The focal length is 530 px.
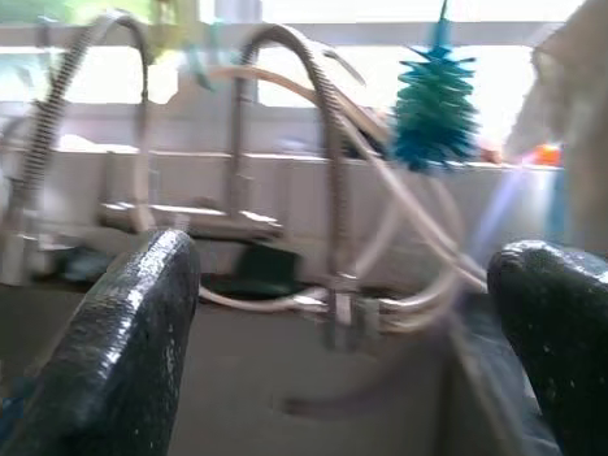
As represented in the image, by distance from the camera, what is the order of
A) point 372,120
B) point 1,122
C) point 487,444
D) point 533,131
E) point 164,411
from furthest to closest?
point 1,122 > point 533,131 > point 372,120 > point 487,444 > point 164,411

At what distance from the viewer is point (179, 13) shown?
1.611 ft

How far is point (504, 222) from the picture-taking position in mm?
468

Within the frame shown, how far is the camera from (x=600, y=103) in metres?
0.348

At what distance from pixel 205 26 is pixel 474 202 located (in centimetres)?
29.6

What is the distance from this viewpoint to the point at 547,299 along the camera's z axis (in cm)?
8.2

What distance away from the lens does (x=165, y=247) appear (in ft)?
0.285

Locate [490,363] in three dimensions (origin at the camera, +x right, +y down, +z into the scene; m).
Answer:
(0.124, 0.090, 0.357)

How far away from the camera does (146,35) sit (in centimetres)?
45.5

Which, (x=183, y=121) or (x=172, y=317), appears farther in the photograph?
(x=183, y=121)

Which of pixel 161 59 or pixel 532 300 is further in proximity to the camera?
pixel 161 59

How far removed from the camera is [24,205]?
31.9 centimetres

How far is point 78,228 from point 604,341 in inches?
22.03

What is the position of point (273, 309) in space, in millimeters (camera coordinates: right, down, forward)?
(-27, 72, 463)

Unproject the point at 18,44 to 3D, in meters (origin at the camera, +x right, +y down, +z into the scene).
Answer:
(-0.306, -0.197, 0.551)

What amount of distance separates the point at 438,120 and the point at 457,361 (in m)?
0.174

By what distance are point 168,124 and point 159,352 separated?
461 millimetres

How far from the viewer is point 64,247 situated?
517 millimetres

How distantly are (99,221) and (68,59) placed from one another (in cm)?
19.2

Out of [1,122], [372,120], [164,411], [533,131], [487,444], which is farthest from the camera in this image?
[1,122]

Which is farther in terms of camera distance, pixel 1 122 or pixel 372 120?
pixel 1 122

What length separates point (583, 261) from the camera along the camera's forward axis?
0.264 ft
